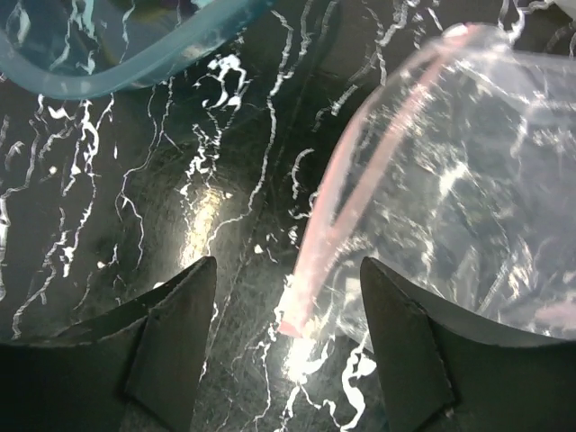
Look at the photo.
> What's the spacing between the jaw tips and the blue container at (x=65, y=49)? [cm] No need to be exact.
28
